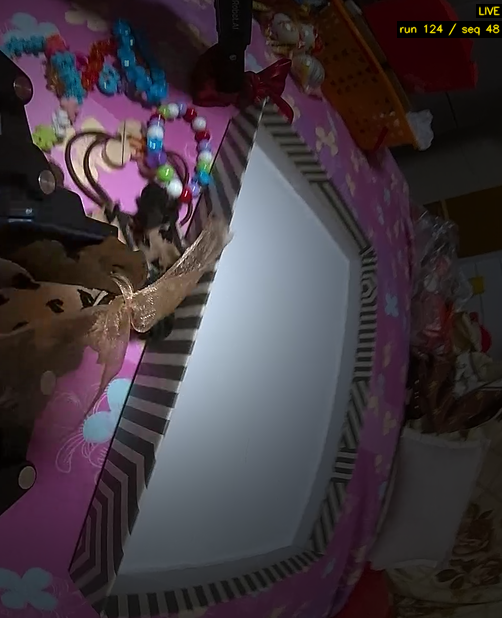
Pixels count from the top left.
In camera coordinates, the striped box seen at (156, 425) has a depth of 11.8 centimetres.
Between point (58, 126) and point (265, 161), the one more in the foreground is point (58, 126).
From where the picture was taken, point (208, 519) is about 17.2 centimetres away.
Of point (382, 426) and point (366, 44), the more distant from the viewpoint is point (382, 426).
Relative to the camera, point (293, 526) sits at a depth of 25.1 centimetres.
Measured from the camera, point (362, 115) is 47.4 centimetres away.
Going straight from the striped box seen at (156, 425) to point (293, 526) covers 22.6 centimetres.
